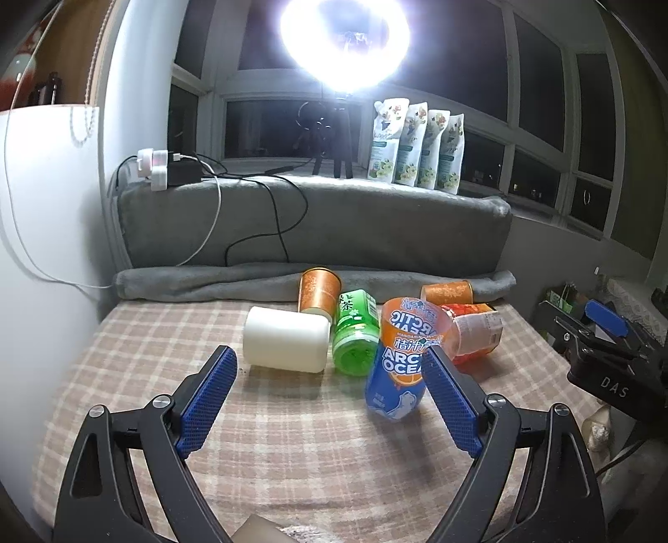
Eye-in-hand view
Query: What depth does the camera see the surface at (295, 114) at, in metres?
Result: 1.003 m from the camera.
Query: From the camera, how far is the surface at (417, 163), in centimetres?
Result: Somewhere near 56.2 cm.
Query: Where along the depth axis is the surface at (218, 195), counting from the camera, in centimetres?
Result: 39.0 cm or so.
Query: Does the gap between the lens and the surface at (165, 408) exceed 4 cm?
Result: Yes.
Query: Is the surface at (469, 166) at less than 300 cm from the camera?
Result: Yes.
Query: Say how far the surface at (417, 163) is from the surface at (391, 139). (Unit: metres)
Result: 0.087 m or so.
